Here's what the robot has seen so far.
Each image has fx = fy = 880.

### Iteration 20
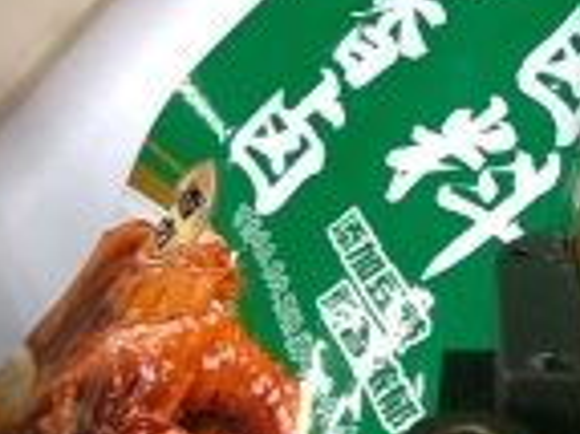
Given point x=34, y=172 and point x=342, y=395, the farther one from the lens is point x=34, y=172.
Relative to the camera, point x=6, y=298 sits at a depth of 0.248 m.
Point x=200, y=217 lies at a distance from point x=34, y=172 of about 0.106 m.
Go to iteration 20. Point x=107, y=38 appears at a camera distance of 0.286 m.

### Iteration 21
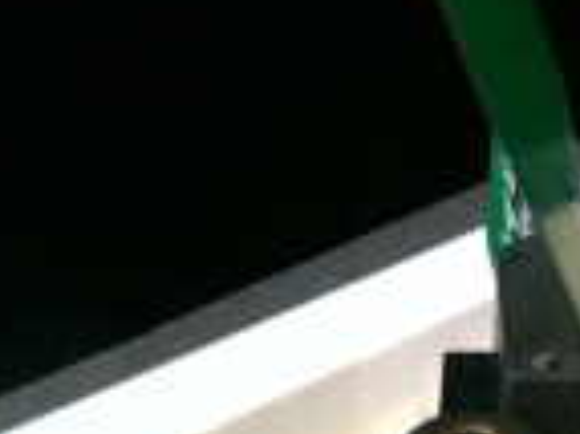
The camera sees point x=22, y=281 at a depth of 1.105 m.
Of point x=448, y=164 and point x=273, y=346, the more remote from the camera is point x=448, y=164.
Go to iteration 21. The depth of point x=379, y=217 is 1.177 m.

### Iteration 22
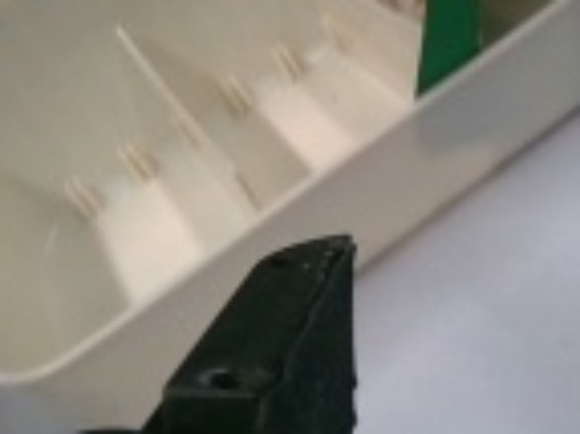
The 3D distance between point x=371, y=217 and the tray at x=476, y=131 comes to 0.044 m.
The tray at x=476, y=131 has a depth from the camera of 0.279 m.
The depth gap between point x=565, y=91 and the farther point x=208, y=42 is 0.086 m.
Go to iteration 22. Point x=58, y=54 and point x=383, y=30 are 0.121 m apart.
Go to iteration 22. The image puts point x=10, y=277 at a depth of 0.351 m.
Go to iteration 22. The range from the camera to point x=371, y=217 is 0.281 m.
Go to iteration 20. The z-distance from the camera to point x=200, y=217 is 0.182 m.
